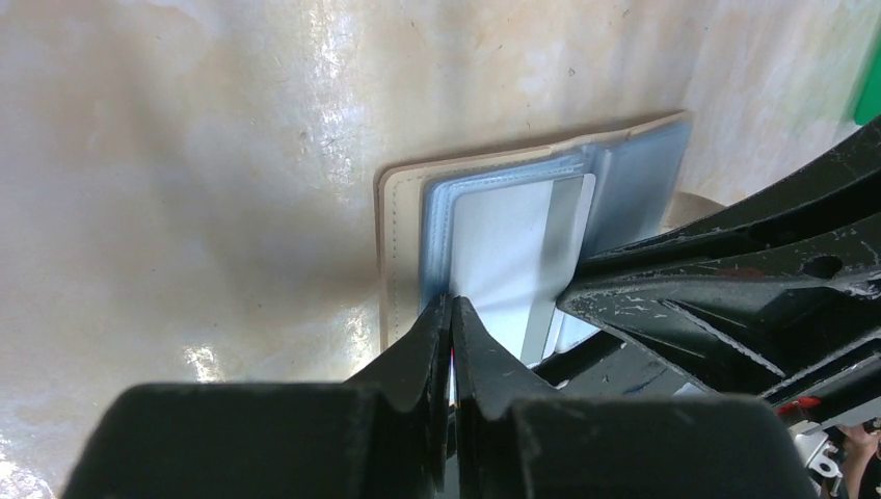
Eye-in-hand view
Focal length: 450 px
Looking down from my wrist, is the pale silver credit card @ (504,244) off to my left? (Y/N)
N
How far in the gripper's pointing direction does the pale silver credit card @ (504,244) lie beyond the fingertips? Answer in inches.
0.7in
